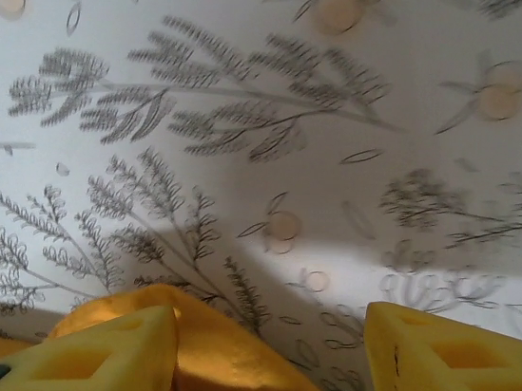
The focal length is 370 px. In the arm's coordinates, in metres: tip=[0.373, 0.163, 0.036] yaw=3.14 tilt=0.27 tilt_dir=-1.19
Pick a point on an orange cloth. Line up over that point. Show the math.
Orange cloth: pixel (229, 369)
Spot straight below the gripper: (277, 283)
Error right in the image: about -0.012 m
Error up in the image: about -0.016 m
Image right, in the arm's axes = (cos(yaw), sin(yaw)) = (cos(3.14), sin(3.14)) = (-1.000, 0.002)
Image up, in the arm's axes = (-sin(yaw), cos(yaw)) = (-0.002, -1.000)
Move = error right * image right + error up * image up = -0.012 * (-1.000, 0.002) + (-0.016) * (-0.002, -1.000) = (0.012, 0.016) m
Target = tip + move = (0.373, 0.163) + (0.012, 0.016) = (0.385, 0.179) m
Length of the move = sqrt(0.012^2 + 0.016^2) = 0.02000 m
Lined up to begin with (within 0.02 m)? 0.02000 >= 0.02, so no
